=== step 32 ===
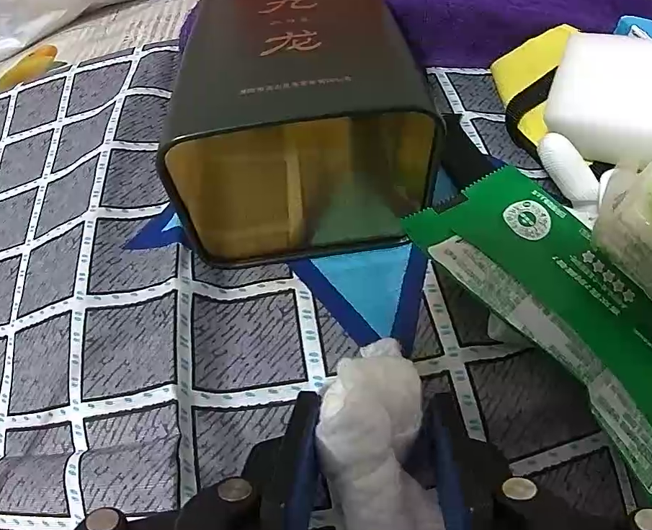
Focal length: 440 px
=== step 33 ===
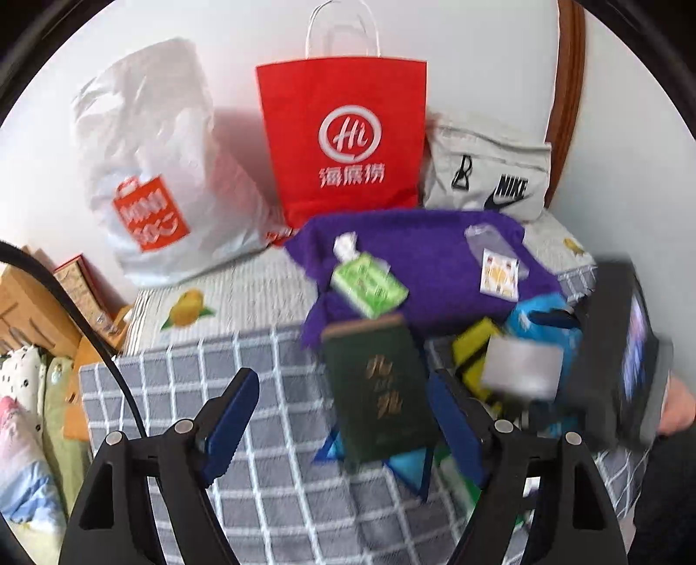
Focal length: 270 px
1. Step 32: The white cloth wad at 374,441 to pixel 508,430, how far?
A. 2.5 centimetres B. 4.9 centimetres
B
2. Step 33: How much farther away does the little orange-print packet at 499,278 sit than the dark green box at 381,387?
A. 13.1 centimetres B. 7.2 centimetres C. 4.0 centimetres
A
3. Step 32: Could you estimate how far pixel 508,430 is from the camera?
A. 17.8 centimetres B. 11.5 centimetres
B
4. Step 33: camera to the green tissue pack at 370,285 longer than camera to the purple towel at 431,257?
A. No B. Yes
A
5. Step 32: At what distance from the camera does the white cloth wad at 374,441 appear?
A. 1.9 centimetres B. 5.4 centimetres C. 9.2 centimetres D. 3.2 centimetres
C
